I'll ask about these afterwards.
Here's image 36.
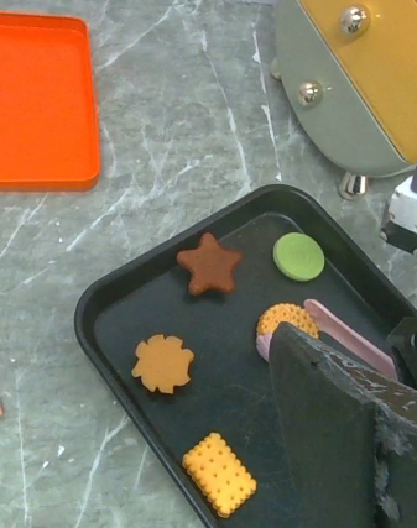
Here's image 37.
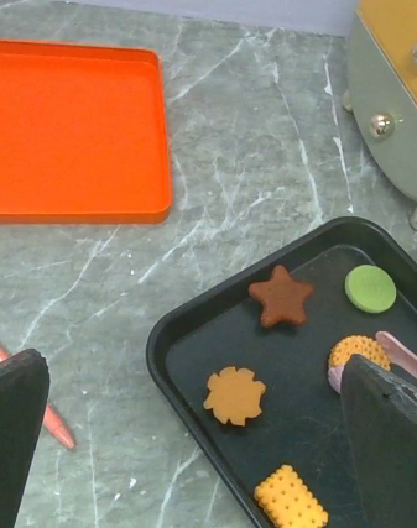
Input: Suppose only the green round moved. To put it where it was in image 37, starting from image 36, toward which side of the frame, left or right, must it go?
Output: right
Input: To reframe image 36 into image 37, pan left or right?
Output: left
